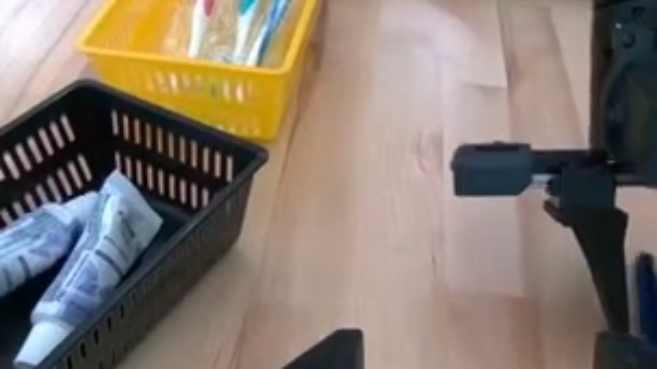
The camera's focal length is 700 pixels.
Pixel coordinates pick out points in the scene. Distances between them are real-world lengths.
- What is the distance between the spot at pixel (194, 42) and the spot at pixel (612, 135), measured point to point?
- 25.9 centimetres.
- Tell me the distance from the viewpoint to the spot at pixel (612, 135).
- 28.5 centimetres.
- How far is the spot at pixel (144, 287) from where the picture was taken?
- 28.2 centimetres.
- Which one's further back, the spot at pixel (302, 363) or the spot at pixel (285, 228)?
- The spot at pixel (285, 228).
- For my depth test, please say which of the spot at pixel (189, 285) and the spot at pixel (194, 42) is the farther object.
- The spot at pixel (194, 42).
- Range to the spot at pixel (395, 250)?
- 36.0 centimetres.
